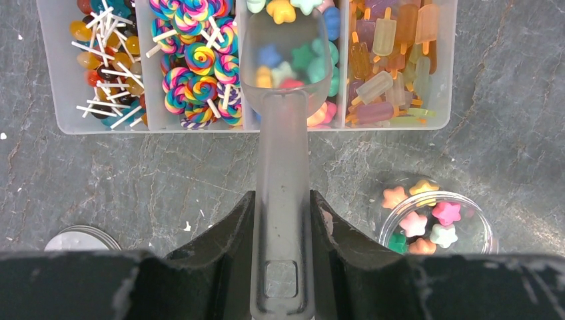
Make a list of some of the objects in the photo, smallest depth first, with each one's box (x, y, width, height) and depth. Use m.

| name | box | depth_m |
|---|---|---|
| popsicle-shaped charm | [415, 3, 25, 52] | 0.207 |
| popsicle-shaped charm | [394, 4, 24, 51] | 0.213 |
| popsicle-shaped charm | [372, 7, 24, 56] | 0.216 |
| popsicle-shaped charm | [350, 32, 22, 47] | 0.222 |
| rainbow swirl lollipop | [185, 43, 32, 32] | 0.222 |
| rainbow swirl lollipop | [214, 55, 26, 32] | 0.223 |
| popsicle-shaped charm | [352, 71, 41, 34] | 0.225 |
| popsicle-shaped charm | [385, 73, 21, 34] | 0.225 |
| star-shaped candy | [432, 202, 29, 24] | 0.248 |
| star-shaped candy | [409, 179, 30, 28] | 0.249 |
| star-shaped candy | [430, 224, 28, 25] | 0.253 |
| star-shaped candy | [382, 186, 25, 23] | 0.253 |
| star-shaped candy | [399, 211, 29, 26] | 0.256 |
| star-shaped candy | [408, 238, 28, 17] | 0.259 |
| clear plastic jar | [378, 191, 120, 63] | 0.270 |

